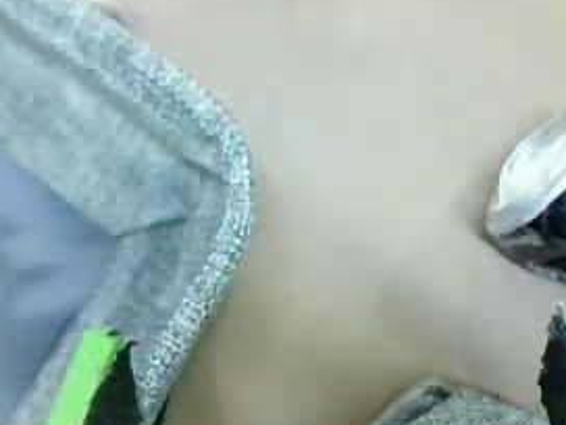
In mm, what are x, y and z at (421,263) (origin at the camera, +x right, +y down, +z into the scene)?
(50, 19, 270)

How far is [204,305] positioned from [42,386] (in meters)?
0.12

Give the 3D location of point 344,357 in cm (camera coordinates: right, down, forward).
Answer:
(2.1, 5.1, 26.6)

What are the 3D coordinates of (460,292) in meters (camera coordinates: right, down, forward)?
(0.065, 0.030, 0.271)

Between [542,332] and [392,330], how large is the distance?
2.32 inches

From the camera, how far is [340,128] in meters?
0.27

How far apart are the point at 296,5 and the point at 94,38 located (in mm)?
112

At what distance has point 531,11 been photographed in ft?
0.91

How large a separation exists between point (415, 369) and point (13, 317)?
0.14 m

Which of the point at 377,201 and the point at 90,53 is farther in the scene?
the point at 377,201

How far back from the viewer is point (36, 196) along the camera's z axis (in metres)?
0.26

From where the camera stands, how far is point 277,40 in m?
0.27

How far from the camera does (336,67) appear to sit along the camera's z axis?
269mm

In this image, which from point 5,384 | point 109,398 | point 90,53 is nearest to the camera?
point 109,398

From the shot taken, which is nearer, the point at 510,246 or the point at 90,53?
the point at 90,53

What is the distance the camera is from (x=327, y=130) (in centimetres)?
26.8

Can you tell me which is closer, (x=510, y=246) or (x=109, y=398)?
(x=109, y=398)

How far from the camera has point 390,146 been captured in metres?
0.27

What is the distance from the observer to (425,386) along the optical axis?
26.5 cm

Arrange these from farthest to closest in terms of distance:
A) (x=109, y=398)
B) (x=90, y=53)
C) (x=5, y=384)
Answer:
(x=5, y=384), (x=90, y=53), (x=109, y=398)

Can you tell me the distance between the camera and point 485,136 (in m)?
0.27

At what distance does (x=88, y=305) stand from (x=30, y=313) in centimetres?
2.1

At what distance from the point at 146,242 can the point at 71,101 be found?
54 mm
